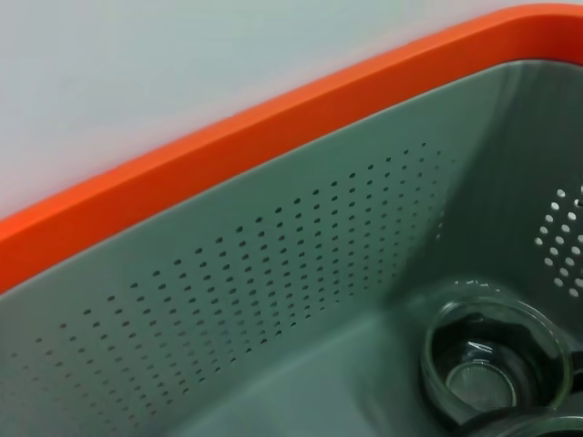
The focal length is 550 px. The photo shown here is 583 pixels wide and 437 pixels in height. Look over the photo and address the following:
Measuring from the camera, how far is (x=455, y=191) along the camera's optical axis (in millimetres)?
313

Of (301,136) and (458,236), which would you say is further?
(458,236)

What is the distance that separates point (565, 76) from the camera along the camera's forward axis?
0.838 ft

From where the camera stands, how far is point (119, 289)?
229mm

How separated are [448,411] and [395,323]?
7.5cm

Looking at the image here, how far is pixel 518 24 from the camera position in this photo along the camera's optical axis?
0.247m

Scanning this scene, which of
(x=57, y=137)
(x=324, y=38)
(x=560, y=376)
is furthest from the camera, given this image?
(x=560, y=376)

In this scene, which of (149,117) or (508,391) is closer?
(149,117)

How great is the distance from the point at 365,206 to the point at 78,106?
15.1 centimetres

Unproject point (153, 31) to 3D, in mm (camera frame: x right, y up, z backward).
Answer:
(-43, 62, -180)

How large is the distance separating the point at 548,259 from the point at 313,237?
143 millimetres

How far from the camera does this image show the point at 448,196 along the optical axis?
31.4 cm

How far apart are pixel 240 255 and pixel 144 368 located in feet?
0.250

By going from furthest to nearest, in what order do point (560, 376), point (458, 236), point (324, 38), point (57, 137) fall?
1. point (458, 236)
2. point (560, 376)
3. point (324, 38)
4. point (57, 137)

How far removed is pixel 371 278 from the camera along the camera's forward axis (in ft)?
1.100

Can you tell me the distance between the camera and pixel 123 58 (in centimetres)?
18.1

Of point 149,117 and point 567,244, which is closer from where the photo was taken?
point 149,117

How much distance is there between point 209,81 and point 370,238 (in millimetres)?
141

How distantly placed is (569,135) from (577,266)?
80 mm

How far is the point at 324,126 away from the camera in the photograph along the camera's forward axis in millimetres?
232

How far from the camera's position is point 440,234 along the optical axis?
1.113ft

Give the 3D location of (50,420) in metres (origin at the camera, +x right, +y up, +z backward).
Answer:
(-0.109, -0.092, -0.261)

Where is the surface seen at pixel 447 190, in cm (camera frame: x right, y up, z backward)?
(9.0, 1.7, -31.0)
